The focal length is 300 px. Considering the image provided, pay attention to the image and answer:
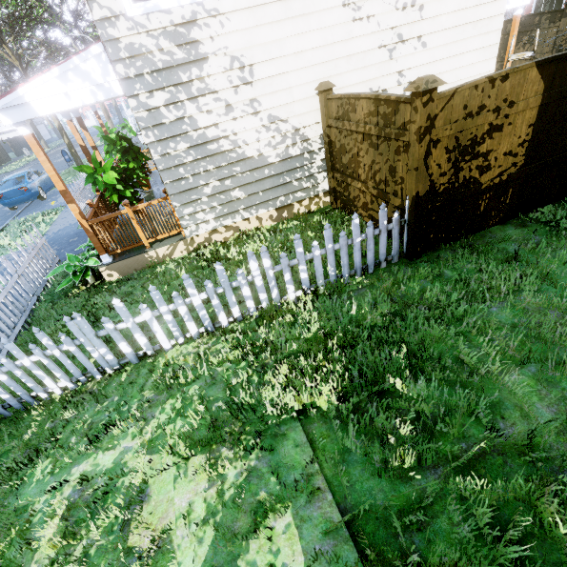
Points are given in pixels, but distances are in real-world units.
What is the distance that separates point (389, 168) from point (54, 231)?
38.0 feet

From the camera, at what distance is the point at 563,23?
41.7ft

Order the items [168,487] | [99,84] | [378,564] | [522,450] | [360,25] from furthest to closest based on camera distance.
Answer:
[360,25] → [99,84] → [168,487] → [522,450] → [378,564]

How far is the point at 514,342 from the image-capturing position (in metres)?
3.56

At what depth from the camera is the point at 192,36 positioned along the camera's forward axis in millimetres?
5184

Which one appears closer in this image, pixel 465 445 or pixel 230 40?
pixel 465 445

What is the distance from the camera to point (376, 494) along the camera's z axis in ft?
8.67

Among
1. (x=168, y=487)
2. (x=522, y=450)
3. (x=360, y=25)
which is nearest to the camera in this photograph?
(x=522, y=450)

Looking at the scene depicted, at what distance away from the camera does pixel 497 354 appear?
3.38 meters

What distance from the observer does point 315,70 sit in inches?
240

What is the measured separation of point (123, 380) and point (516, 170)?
685cm

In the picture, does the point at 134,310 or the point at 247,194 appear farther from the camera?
the point at 247,194

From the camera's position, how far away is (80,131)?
59045 millimetres

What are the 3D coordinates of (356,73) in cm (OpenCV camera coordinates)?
(148, -426, 638)

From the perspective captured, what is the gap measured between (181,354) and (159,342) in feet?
1.48

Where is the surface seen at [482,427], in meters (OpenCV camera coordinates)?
(1.90, 1.38, 2.93)

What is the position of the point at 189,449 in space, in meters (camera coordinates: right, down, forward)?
(-1.03, 1.80, 3.23)

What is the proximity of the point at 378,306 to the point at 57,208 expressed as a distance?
1535 cm

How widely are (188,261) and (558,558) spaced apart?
6578 mm

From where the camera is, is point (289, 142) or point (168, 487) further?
point (289, 142)

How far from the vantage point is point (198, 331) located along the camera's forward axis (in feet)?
15.0

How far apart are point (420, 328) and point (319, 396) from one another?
1.63m

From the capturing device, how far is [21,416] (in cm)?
404
